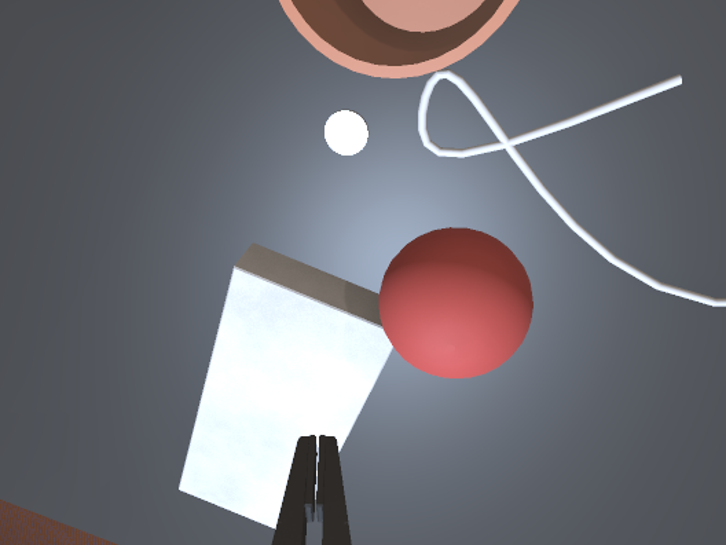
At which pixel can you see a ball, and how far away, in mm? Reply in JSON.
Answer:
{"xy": [455, 303], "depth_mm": 203}

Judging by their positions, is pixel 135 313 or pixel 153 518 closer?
pixel 135 313

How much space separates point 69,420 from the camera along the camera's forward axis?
38.4 centimetres

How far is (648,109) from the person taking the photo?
21.5 cm

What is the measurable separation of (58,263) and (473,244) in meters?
0.247

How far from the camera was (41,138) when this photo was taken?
0.888 feet

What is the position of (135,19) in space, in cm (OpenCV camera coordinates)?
(-10.1, -11.1, 23.3)

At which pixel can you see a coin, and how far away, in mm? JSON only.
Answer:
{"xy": [347, 132], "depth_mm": 239}

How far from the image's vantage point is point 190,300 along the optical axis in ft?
1.004

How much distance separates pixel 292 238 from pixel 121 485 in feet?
0.930

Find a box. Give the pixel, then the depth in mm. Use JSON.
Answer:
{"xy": [279, 379], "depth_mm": 286}

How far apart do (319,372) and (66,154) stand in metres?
0.175

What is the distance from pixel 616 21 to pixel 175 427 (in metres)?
0.346

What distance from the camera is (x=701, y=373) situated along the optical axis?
0.269 m

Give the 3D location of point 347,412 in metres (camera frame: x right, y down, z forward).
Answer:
(-0.009, 0.077, 0.288)

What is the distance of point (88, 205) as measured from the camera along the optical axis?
0.286 metres

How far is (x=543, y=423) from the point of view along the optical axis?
0.303 metres

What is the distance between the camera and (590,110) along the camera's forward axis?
0.709 ft
